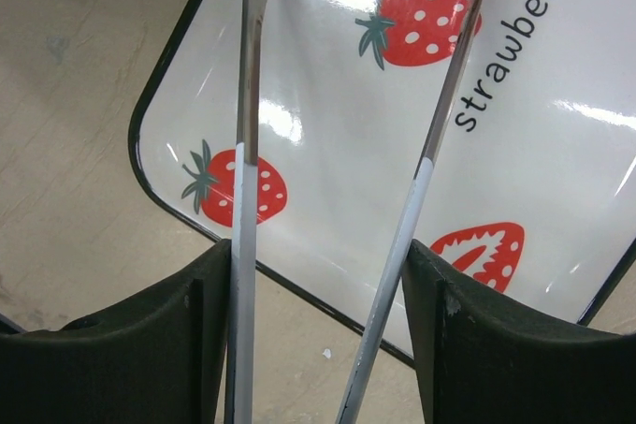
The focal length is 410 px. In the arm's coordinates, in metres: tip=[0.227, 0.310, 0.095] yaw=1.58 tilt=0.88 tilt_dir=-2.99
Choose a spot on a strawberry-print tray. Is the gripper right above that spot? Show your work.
Strawberry-print tray: pixel (574, 150)
Where the gripper would land: (346, 228)
Gap right in the image ~ 0.118 m
Gap up in the image ~ 0.042 m
Image right, in the arm's axes = (cos(yaw), sin(yaw)) = (cos(1.58), sin(1.58)) = (-0.009, 1.000)
Image up, in the arm's axes = (-sin(yaw), cos(yaw)) = (-1.000, -0.009)
Move = gap right * image right + gap up * image up = 0.118 * (-0.009, 1.000) + 0.042 * (-1.000, -0.009) = (-0.043, 0.118) m
Target = tip + move = (0.227, 0.310) + (-0.043, 0.118) = (0.184, 0.428) m
Length of the move = sqrt((-0.043)**2 + 0.118**2) = 0.126 m
Lined up (within 0.02 m)? 0.126 >= 0.02, so no
